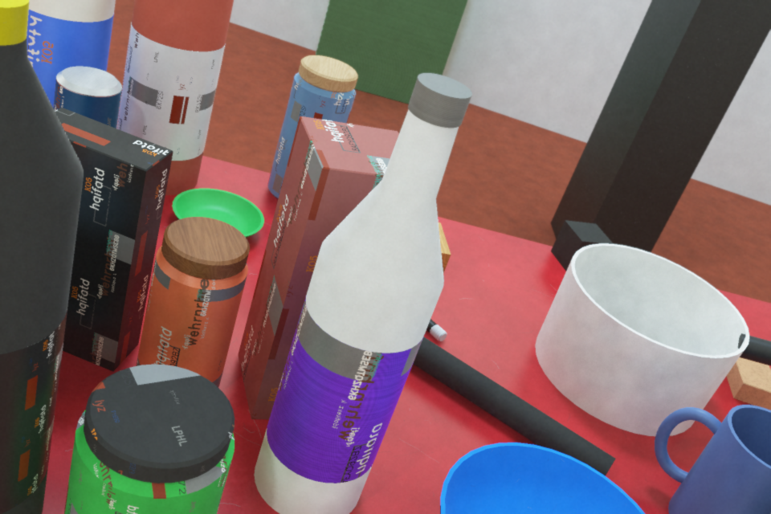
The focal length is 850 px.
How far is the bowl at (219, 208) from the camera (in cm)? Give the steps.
Real span ~ 8.8 cm
Opposite edges: (175, 197), (264, 221)
Span in the image = sqrt((264 - 175)**2 + (221 - 197)**2) = 92 px
Distance = focal length * real span / span in the image = 850 * 8.8 / 92 = 81.3 cm
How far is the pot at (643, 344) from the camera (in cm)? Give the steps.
Real span ~ 16.1 cm
Opposite edges: (553, 299), (721, 383)
Span in the image = sqrt((721 - 553)**2 + (383 - 299)**2) = 188 px
Distance = focal length * real span / span in the image = 850 * 16.1 / 188 = 72.8 cm
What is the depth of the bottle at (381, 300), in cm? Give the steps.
Real span ~ 7.3 cm
Opposite edges: (311, 279), (431, 315)
Span in the image = sqrt((431 - 311)**2 + (315 - 279)**2) = 125 px
Distance = focal length * real span / span in the image = 850 * 7.3 / 125 = 49.6 cm
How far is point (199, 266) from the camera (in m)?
0.551
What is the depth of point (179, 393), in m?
0.479
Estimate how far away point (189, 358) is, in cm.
58.9
